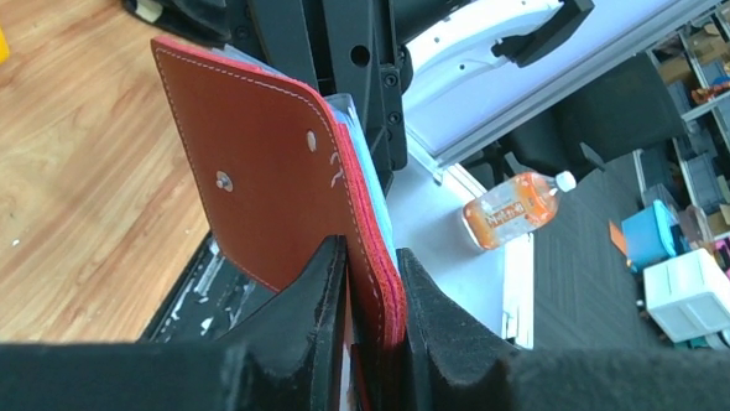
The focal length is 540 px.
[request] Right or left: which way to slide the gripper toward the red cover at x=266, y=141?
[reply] Left
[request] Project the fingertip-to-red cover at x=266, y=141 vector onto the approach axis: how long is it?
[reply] 0.9 inches
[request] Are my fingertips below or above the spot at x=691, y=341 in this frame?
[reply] Above
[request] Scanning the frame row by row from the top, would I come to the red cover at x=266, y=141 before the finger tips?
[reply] Yes
